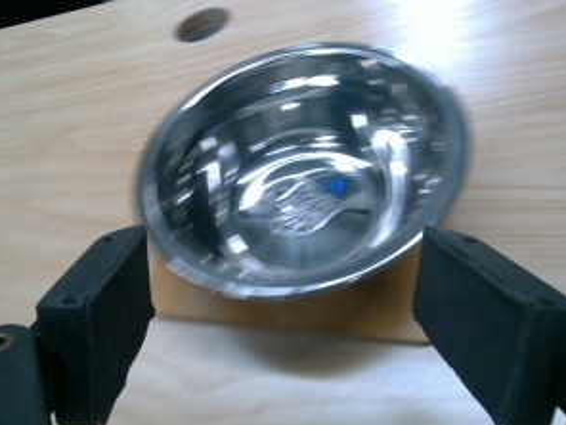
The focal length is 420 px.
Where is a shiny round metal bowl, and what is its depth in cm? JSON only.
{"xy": [301, 175], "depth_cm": 20.8}
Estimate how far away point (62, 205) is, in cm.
27.1
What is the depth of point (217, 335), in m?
0.188
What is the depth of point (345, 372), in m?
0.163
